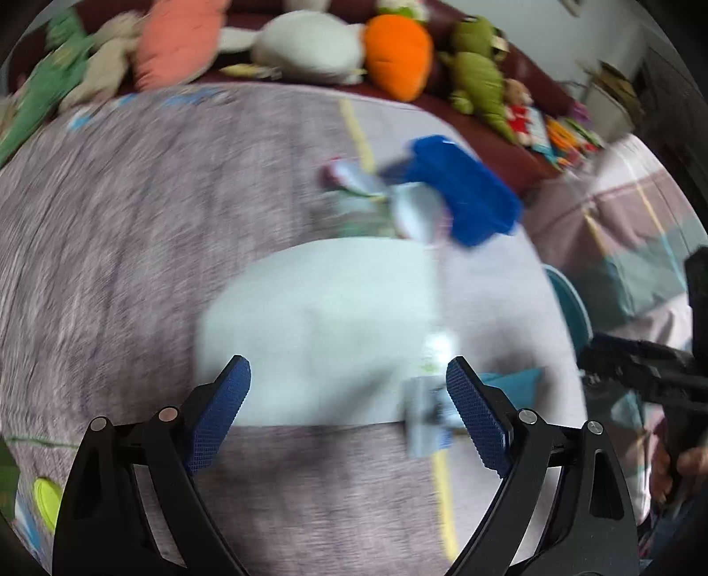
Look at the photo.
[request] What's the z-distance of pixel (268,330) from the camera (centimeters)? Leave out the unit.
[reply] 15
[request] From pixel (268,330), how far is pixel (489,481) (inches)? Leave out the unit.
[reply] 8
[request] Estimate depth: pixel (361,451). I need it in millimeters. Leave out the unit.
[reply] 156
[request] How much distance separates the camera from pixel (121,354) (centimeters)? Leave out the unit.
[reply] 14
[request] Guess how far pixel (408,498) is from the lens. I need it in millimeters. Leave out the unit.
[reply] 146
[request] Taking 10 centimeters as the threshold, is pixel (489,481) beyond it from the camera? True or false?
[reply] true
